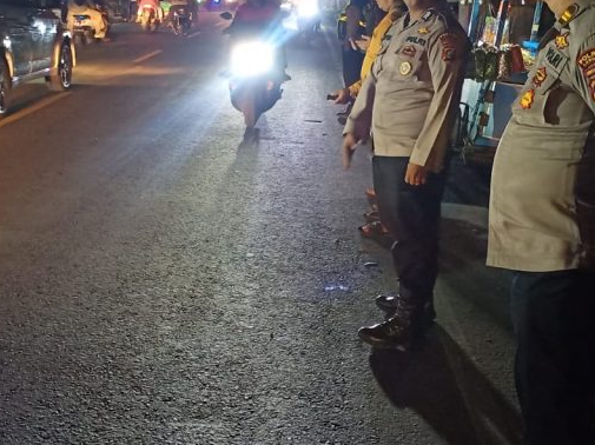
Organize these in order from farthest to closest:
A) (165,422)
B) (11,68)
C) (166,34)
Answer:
(166,34), (11,68), (165,422)

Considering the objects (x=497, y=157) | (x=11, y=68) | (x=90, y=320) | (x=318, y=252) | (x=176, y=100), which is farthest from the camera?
(x=176, y=100)

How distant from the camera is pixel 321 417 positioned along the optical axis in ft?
12.3

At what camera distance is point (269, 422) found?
370 cm

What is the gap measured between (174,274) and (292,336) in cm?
116

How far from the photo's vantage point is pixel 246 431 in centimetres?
362

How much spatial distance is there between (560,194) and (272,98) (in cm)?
839

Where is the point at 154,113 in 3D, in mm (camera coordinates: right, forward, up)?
(-1921, 11562, 1470)

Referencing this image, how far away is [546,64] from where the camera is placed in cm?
255

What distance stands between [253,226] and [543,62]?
13.6ft

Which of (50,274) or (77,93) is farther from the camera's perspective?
(77,93)

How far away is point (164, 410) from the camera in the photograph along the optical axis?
3.77m

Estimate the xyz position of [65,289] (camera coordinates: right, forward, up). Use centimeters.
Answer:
(-138, 513, -39)

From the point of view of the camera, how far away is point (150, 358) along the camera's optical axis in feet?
14.0

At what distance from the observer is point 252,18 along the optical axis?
33.5ft

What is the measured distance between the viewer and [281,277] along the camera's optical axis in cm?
548

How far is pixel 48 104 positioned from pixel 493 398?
954 centimetres

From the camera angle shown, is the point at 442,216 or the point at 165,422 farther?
the point at 442,216

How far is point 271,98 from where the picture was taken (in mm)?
10688

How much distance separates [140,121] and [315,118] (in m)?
2.47

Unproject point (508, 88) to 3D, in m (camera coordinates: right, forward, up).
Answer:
(2.01, 8.20, 1.27)

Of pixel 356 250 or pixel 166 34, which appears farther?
pixel 166 34

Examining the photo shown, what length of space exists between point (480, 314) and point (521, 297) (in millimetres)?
2374
